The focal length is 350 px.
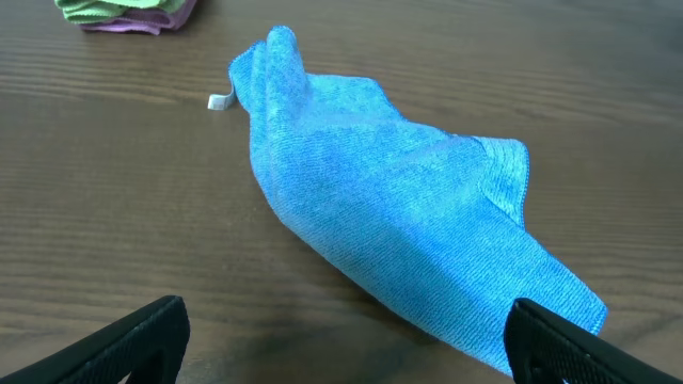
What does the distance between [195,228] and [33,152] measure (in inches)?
5.49

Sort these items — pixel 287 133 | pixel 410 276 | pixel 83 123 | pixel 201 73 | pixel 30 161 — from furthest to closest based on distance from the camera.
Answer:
pixel 201 73
pixel 83 123
pixel 30 161
pixel 287 133
pixel 410 276

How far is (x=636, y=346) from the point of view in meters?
0.21

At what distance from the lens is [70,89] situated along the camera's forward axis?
0.29m

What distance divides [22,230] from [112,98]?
125 millimetres

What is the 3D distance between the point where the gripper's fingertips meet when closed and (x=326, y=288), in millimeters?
117

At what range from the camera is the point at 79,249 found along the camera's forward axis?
20.8 centimetres

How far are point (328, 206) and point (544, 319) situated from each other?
13.9 centimetres

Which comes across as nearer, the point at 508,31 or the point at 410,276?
the point at 410,276

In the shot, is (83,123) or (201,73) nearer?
(83,123)

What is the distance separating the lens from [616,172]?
0.29 meters

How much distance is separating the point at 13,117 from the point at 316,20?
287 mm

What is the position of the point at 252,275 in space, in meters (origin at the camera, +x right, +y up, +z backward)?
(-0.056, -0.050, -0.209)

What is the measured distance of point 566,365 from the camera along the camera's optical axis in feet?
0.23

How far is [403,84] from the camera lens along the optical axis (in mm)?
332

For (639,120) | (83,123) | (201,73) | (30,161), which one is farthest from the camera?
(639,120)

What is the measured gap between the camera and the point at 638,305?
0.727 feet

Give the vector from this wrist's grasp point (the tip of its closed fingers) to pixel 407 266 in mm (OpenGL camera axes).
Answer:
(35, -6, -93)

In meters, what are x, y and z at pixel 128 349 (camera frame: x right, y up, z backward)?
(-0.045, -0.032, -0.071)

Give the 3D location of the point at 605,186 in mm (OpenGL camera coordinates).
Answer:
(213, 5, -281)

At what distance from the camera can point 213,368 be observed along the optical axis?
0.586 ft

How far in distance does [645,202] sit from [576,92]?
136 mm

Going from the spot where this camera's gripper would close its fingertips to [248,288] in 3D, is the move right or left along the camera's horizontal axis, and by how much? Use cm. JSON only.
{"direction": "left", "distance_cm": 5.6}

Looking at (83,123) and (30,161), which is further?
(83,123)

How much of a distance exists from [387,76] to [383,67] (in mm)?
14

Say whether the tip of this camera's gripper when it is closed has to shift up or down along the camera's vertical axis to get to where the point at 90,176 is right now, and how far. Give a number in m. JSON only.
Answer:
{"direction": "up", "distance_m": 0.045}

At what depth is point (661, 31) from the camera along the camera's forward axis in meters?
0.45
